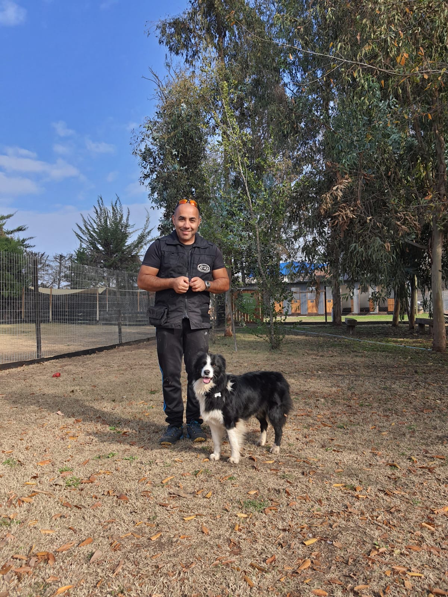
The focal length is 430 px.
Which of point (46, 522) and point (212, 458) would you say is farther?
point (212, 458)

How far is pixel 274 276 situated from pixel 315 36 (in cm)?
657

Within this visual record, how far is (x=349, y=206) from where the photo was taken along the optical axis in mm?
9750

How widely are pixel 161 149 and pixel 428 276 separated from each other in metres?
10.1

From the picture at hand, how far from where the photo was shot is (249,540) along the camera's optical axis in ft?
8.04

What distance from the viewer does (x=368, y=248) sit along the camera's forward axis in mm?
10406

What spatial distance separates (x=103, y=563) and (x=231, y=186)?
13.2 m

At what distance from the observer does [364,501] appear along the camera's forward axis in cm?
290

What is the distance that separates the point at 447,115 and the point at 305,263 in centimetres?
571

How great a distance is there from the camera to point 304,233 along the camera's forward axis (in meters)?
12.8

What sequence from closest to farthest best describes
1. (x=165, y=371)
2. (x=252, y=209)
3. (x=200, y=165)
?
(x=165, y=371) < (x=252, y=209) < (x=200, y=165)

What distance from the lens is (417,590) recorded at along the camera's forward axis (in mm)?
2004

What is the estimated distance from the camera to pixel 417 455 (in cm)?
373

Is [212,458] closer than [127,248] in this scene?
Yes

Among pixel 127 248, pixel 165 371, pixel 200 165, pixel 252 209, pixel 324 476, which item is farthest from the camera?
pixel 127 248

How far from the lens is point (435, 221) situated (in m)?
10.0

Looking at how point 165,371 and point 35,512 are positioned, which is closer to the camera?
point 35,512

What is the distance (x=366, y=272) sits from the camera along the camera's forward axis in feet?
40.4

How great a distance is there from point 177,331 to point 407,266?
39.4 ft

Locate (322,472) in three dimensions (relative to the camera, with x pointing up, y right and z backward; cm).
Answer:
(-136, 77, -339)

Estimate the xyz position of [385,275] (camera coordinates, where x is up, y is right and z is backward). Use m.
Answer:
(0.63, 4.42, -11.86)

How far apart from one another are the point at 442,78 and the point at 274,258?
549 cm

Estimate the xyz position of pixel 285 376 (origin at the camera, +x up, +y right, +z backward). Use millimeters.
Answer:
(-1364, 1077, -7574)
